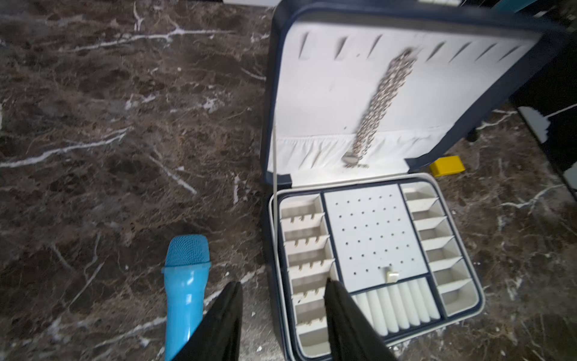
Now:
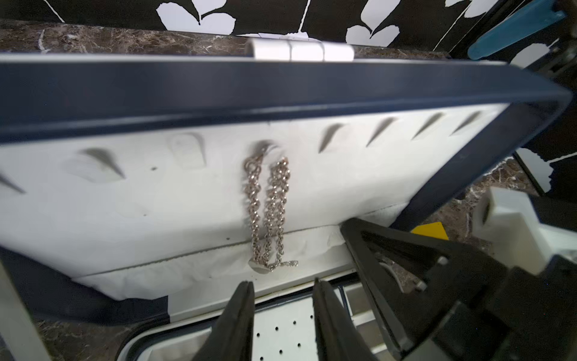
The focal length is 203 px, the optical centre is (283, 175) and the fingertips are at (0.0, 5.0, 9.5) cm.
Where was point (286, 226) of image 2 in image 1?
[379, 126]
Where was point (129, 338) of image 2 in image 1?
[275, 191]
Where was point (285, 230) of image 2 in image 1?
[378, 129]
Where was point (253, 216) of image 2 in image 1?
[369, 110]
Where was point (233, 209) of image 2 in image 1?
[364, 100]
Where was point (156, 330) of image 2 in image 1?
[288, 190]
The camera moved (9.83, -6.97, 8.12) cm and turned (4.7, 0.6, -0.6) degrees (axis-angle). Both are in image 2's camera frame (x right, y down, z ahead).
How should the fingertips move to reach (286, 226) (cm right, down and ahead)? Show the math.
Match in image 1: (379, 126)
Lens distortion: small
With the camera's turn undone = (379, 126) rotated by (-4.7, -0.6, 0.6) degrees = (375, 144)
Shift in x = 375 − 286 = 89 px
Pixels from centre = 375 − 283 = 92 px
Depth = (focal length × move right − pixels from centre × move ahead) / shift = (203 × 9.83 − 92 × 8.12) / 89 = (1995.49 − 747.04) / 89 = 1248.45 / 89 = 14.0 cm
Right of the camera = (x − centre x) × depth / focal length = (286 − 283) × 14.0 / 203 = 0.2 cm
Down from the camera = (y − centre y) × depth / focal length = (226 − 175) × 14.0 / 203 = 3.5 cm
Offset = (right, down, depth) − fingertips = (0.2, 3.5, 14.0) − (0.0, 5.0, 9.5) = (0.2, -1.5, 4.5) cm
Would the fingertips close on that exact spot? no
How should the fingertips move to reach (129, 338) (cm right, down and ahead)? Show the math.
Match in image 1: (275, 191)
Lens distortion: small
With the camera's turn undone = (275, 191) rotated by (-4.7, -0.6, 0.6) degrees = (273, 208)
Shift in x = 273 − 129 = 144 px
Pixels from centre = 273 − 283 = -10 px
Depth = (focal length × move right − pixels from centre × move ahead) / shift = (203 × 9.83 − (-10) × 8.12) / 144 = (1995.49 − (-81.2)) / 144 = 2076.69 / 144 = 14.4 cm
Right of the camera ≈ -11.0 cm
Down from the camera ≈ 10.9 cm
Offset = (right, down, depth) − fingertips = (-11.0, 10.9, 14.4) − (0.0, 5.0, 9.5) = (-11.0, 5.9, 4.9) cm
Would the fingertips close on that exact spot? no
